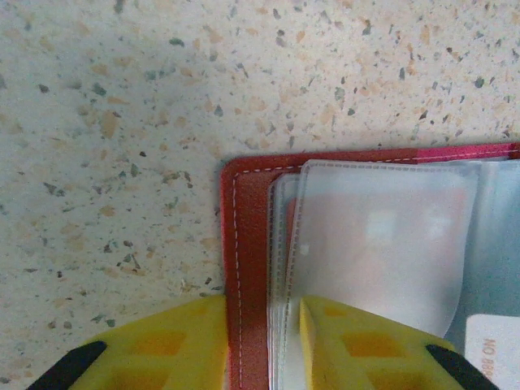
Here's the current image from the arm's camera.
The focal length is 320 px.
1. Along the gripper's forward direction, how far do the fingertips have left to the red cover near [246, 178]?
0.6 cm from the fingertips.
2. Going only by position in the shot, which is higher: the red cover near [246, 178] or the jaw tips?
In the shot, the red cover near [246, 178] appears higher than the jaw tips.
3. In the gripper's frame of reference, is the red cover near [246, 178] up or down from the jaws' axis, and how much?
It's 4.0 cm up.
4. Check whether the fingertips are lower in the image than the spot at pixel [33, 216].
Yes.
